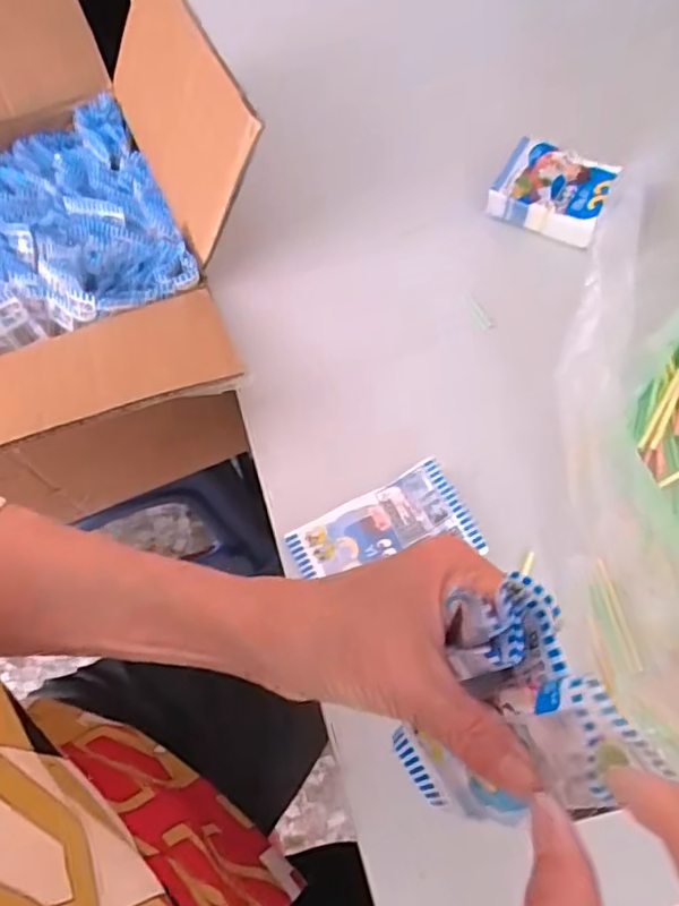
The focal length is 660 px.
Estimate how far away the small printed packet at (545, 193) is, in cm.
49.7
